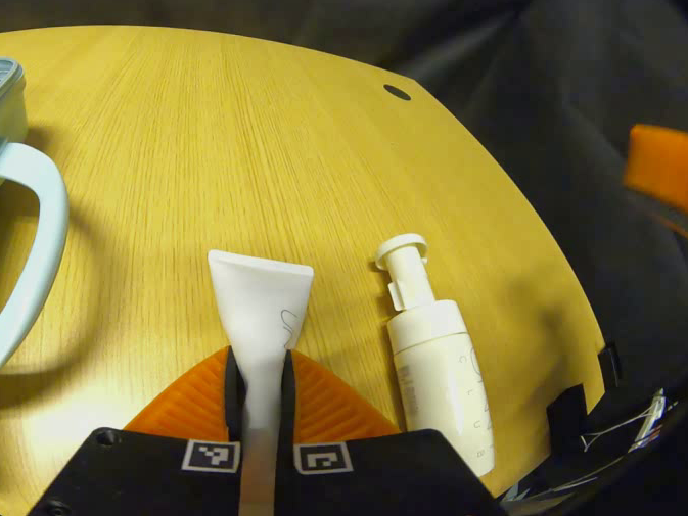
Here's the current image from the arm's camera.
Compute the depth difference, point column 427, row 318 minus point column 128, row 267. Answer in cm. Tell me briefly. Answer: Something like 3.1 centimeters.
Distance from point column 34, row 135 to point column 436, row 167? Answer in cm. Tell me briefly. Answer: approx 41.4 centimeters
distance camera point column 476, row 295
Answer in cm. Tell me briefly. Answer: Around 26.3 centimeters.
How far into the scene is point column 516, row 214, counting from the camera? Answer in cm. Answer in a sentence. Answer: It's 39.6 centimeters away.
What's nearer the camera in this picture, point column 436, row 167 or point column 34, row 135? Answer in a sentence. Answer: It looks like point column 34, row 135 is nearer.
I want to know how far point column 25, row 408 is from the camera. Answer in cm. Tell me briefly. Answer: Depth: 8.1 centimeters.
